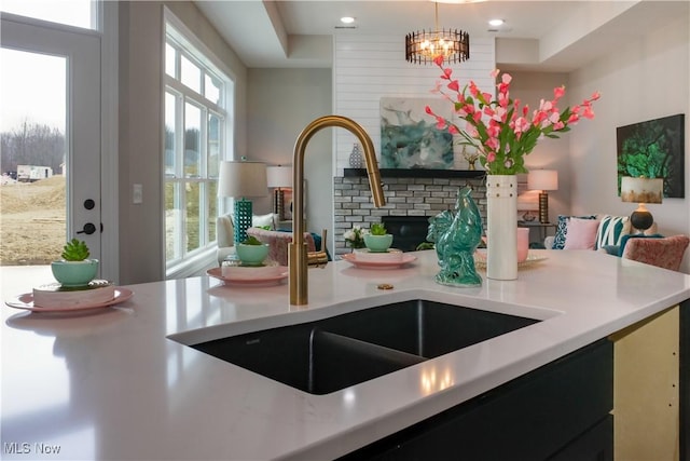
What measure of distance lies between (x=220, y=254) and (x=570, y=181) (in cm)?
493

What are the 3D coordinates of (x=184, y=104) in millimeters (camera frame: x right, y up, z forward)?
(-1458, 1149, 4660)

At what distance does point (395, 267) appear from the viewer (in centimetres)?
176

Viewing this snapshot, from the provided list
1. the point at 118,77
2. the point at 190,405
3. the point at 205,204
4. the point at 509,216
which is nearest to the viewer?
the point at 190,405

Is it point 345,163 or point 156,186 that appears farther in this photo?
point 345,163

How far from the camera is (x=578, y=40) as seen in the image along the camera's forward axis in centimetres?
551

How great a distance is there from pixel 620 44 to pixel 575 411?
5.92 m

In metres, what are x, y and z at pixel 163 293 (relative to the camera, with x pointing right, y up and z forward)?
(-0.47, -0.16, 1.32)

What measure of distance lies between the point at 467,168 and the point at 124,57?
4453 mm

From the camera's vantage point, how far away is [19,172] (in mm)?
2688

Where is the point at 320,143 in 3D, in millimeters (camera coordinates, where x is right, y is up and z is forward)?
(-331, 1193, 6988)

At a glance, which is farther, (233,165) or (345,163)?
(345,163)

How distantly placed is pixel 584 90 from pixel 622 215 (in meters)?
1.82

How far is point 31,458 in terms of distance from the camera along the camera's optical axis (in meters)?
0.49

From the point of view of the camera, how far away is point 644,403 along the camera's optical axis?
1.37 m

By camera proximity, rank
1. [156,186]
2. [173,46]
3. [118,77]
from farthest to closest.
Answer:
[173,46] → [156,186] → [118,77]

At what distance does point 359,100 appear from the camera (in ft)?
20.8

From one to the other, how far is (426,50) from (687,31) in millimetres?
2531

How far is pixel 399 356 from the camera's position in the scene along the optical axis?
94cm

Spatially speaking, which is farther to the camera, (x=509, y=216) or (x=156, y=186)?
(x=156, y=186)

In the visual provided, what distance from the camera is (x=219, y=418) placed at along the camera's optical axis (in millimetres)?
572

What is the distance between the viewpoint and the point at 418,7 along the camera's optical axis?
531cm

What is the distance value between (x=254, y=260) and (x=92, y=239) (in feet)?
6.29
